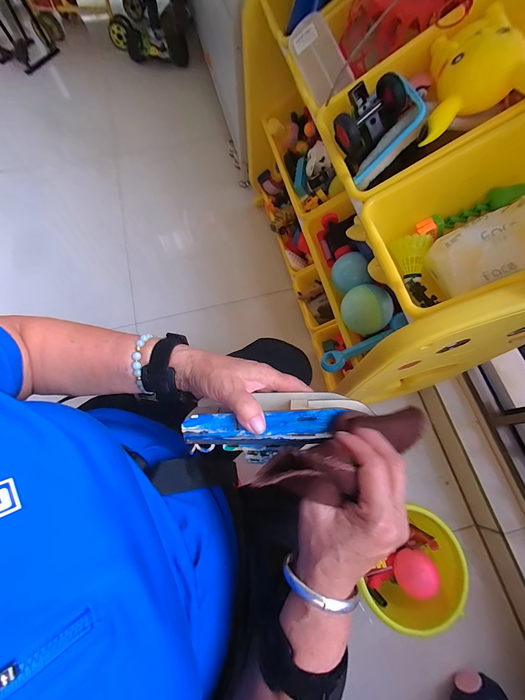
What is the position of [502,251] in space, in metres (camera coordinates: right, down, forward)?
(0.320, -0.131, 0.390)

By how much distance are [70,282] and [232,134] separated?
89.3 cm

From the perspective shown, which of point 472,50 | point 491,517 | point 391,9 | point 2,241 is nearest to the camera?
point 472,50

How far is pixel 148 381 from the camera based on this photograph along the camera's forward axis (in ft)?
0.985

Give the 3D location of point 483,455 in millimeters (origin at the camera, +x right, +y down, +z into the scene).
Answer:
(674, 322, 893)

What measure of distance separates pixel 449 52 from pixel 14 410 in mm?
611

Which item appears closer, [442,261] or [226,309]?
[442,261]

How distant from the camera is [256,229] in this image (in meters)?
1.198

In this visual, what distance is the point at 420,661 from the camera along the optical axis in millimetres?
709

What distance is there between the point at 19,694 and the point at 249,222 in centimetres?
126.5

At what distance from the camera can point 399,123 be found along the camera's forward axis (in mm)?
401

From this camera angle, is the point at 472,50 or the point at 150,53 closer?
the point at 472,50

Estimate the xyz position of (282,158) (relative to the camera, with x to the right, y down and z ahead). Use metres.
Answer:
(0.055, -0.532, 0.812)

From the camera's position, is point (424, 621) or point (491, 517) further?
point (491, 517)

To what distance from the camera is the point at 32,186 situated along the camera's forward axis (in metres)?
1.252

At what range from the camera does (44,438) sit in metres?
0.191

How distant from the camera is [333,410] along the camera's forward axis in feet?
0.839

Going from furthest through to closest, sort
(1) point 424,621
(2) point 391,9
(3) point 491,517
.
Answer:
(3) point 491,517 → (1) point 424,621 → (2) point 391,9

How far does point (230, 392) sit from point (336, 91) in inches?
19.55

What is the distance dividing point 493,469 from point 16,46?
2.551m

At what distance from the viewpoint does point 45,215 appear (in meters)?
1.247

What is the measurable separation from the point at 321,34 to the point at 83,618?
0.799 metres

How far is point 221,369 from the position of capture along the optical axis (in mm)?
271
